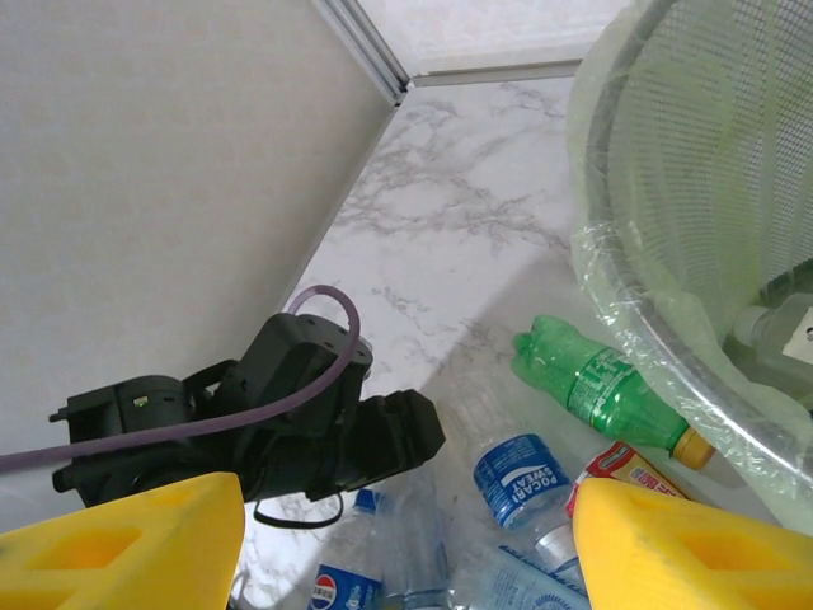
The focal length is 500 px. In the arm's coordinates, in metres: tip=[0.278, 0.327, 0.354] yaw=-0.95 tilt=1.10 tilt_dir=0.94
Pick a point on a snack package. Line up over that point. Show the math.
Snack package: at (619, 463)
Spot straight below the gripper: (675, 596)
Error right in the picture ≈ -0.008 m
Error up in the picture ≈ 0.077 m
Picture right, in the arm's axes = (cos(yaw), sin(yaw)) = (cos(-0.95), sin(-0.95)) = (0.582, -0.813)
Picture up, in the arm's axes = (-sin(yaw), cos(yaw)) = (0.813, 0.582)
Move = error right · picture right + error up · picture up = -0.008 · (0.582, -0.813) + 0.077 · (0.813, 0.582) = (0.058, 0.051) m
Target = tip + move = (0.278, 0.327) + (0.058, 0.051) = (0.336, 0.378) m
Distance to move = √(0.058² + 0.051²) = 0.077 m
Already lined up (within 0.02 m)? 0.077 ≥ 0.02, so no
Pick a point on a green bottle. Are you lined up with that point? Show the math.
Green bottle: at (588, 375)
Spot straight below the gripper: (675, 596)
Error right in the picture ≈ -0.015 m
Error up in the picture ≈ 0.140 m
Picture right, in the arm's axes = (cos(yaw), sin(yaw)) = (cos(-0.95), sin(-0.95)) = (0.582, -0.813)
Picture up, in the arm's axes = (-sin(yaw), cos(yaw)) = (0.813, 0.582)
Move = error right · picture right + error up · picture up = -0.015 · (0.582, -0.813) + 0.140 · (0.813, 0.582) = (0.105, 0.094) m
Target = tip + move = (0.278, 0.327) + (0.105, 0.094) = (0.383, 0.421) m
Distance to move = √(0.105² + 0.094²) = 0.141 m
Lined up (within 0.02 m)? 0.141 ≥ 0.02, so no
